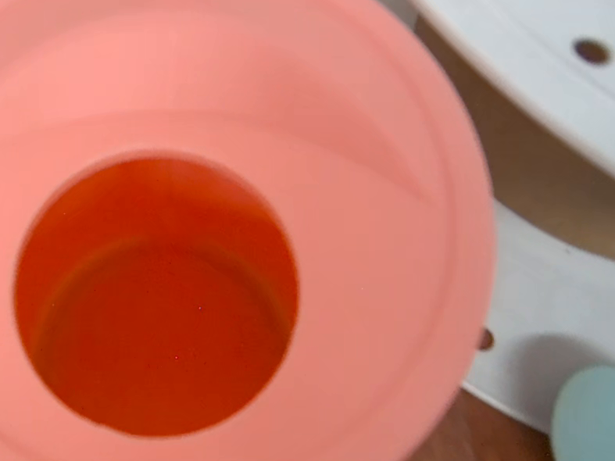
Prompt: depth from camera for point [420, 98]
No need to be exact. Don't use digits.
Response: ninety millimetres

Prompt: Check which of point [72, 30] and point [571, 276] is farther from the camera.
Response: point [571, 276]

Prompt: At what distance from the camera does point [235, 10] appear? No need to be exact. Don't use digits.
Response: ninety-one millimetres

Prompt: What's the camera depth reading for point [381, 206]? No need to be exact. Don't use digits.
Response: eighty-four millimetres

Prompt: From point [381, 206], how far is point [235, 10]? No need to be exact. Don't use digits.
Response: thirty-nine millimetres

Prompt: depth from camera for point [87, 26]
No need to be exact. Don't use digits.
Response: eighty-four millimetres

